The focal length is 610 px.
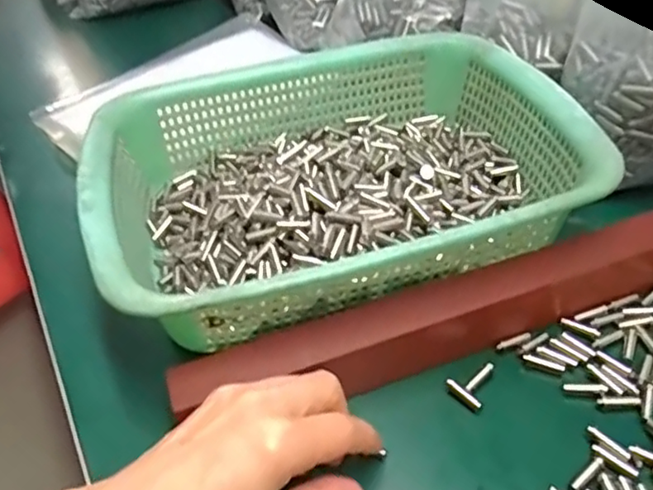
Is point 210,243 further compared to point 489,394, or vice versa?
point 210,243

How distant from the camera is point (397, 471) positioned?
0.28 m

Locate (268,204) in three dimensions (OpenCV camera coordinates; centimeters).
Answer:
(-3.5, -2.4, 36.1)

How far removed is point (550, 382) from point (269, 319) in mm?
150

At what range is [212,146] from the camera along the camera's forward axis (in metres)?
0.46

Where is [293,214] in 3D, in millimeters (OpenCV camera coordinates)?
(-19, -17, 346)

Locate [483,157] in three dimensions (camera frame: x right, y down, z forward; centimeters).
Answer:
(11.1, -6.1, 42.6)

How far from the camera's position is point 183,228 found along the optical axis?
0.40 metres

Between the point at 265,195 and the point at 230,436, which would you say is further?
the point at 265,195

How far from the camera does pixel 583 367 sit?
31.8cm

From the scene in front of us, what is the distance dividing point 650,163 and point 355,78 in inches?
8.39

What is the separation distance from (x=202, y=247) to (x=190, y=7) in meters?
0.51

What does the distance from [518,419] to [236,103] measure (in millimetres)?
290

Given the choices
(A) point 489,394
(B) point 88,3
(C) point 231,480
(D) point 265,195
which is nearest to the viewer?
(C) point 231,480

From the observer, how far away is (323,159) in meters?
0.39

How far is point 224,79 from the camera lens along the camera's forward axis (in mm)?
443

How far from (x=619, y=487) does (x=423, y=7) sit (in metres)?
0.38

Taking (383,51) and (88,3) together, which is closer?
(383,51)

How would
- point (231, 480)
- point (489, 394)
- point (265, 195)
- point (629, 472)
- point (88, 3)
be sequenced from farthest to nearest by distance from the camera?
point (88, 3) > point (265, 195) > point (489, 394) > point (629, 472) > point (231, 480)

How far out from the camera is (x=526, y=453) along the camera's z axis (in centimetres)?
28.8

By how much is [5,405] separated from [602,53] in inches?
57.48

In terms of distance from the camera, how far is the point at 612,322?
1.108ft

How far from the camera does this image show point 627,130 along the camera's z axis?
1.249ft
